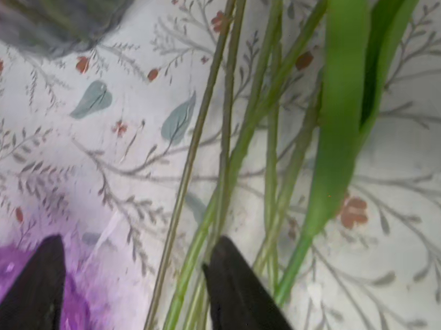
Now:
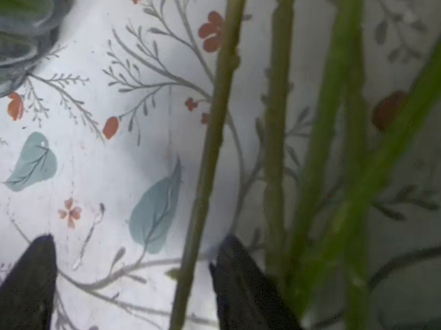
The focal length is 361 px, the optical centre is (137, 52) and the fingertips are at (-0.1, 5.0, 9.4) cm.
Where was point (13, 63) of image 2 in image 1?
[98, 30]
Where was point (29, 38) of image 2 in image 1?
[110, 16]
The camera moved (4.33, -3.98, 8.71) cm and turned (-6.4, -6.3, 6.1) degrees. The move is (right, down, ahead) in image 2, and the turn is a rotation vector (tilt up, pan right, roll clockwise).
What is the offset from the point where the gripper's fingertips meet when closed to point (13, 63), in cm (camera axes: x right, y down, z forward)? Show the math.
Match in image 1: (98, 30)
Lens distortion: small
Corrected for the turn = (98, 30) rotated by (6.4, 6.3, -6.1) degrees = (133, -8)
Shift in x = 133 - 13 = 120 px
Pixels from centre = 133 - 137 = -4 px
Depth = (focal length × move right - pixels from centre × move ahead) / shift = (361 × 4.33 - (-4) × 8.71) / 120 = (1563.13 - (-34.84)) / 120 = 1597.97 / 120 = 13.3 cm
Right of the camera = (x - centre x) × depth / focal length = (13 - 137) × 13.3 / 361 = -4.6 cm
Down from the camera = (y - centre y) × depth / focal length = (63 - 52) × 13.3 / 361 = 0.4 cm
Offset = (right, down, depth) - fingertips = (-4.6, 0.4, 13.3) - (-0.1, 5.0, 9.4) = (-4.5, -4.6, 3.9) cm
Would closing now pinch that exact spot? no
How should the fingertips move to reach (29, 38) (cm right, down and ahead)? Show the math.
Match in image 1: (110, 16)
Lens distortion: small
Corrected for the turn = (110, 16) rotated by (6.4, 6.3, -6.1) degrees = (144, -24)
Shift in x = 144 - 29 = 115 px
Pixels from centre = 144 - 137 = 7 px
Depth = (focal length × move right - pixels from centre × move ahead) / shift = (361 × 4.33 - 7 × 8.71) / 115 = (1563.13 - 60.97) / 115 = 1502.16 / 115 = 13.1 cm
Right of the camera = (x - centre x) × depth / focal length = (29 - 137) × 13.1 / 361 = -3.9 cm
Down from the camera = (y - centre y) × depth / focal length = (38 - 52) × 13.1 / 361 = -0.5 cm
Offset = (right, down, depth) - fingertips = (-3.9, -0.5, 13.1) - (-0.1, 5.0, 9.4) = (-3.8, -5.5, 3.7) cm
Would closing now pinch that exact spot? no
